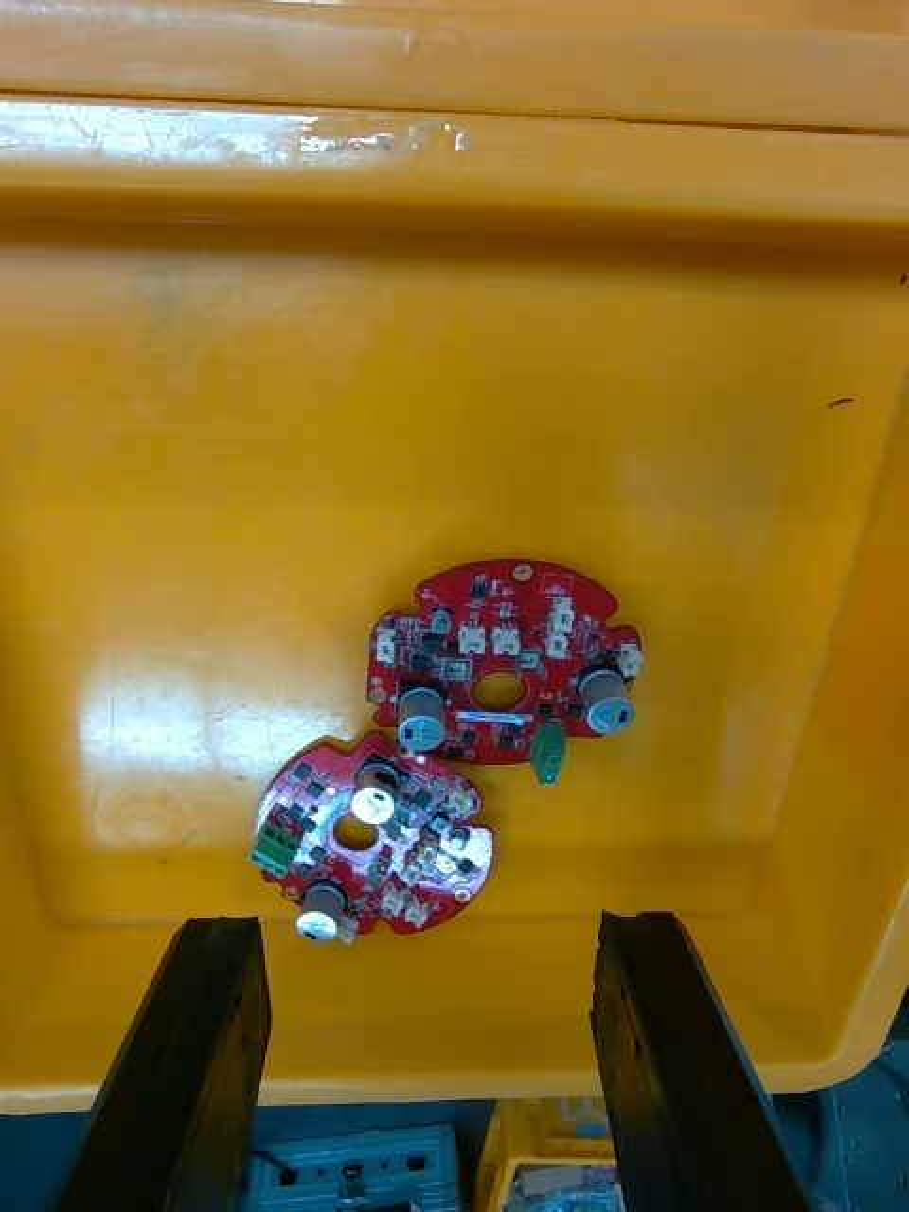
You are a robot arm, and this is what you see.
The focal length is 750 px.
Edge to edge, how wide is the circuit board at <311, 830>? Answer in a sentence. The circuit board at <311, 830> is approximately 8.5 cm in width.
Depth to the yellow bin at <254, 338>, please. Answer in a sentence. The distance from the camera to the yellow bin at <254, 338> is 21.1 cm.
